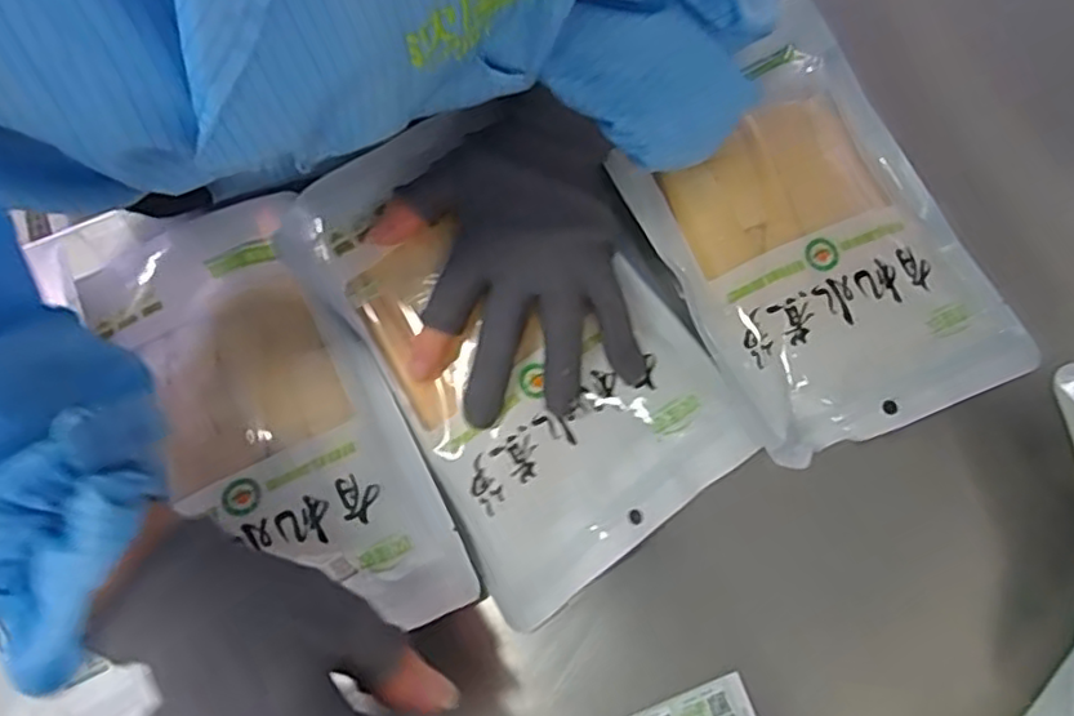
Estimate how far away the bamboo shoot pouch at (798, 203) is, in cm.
40.9
